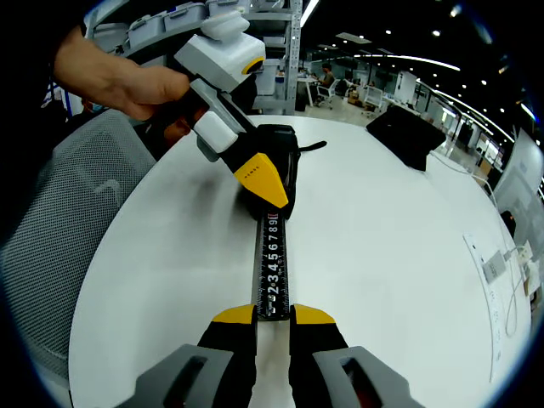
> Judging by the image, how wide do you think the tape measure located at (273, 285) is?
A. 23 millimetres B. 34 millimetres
A
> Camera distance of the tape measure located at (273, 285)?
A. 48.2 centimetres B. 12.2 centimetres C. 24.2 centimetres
B
